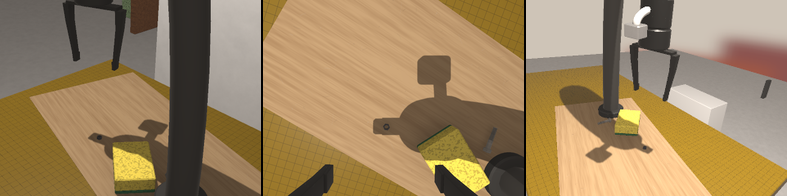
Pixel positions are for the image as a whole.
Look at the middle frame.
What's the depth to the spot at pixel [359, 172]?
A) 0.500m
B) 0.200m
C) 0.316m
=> C
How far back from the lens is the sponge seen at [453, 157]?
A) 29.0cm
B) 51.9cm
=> A
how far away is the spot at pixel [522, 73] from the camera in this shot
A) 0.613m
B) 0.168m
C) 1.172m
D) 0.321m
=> D
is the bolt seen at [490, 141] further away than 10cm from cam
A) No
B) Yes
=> B
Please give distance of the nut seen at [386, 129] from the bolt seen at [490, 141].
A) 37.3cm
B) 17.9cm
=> B
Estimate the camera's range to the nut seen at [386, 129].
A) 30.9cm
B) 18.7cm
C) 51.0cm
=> A
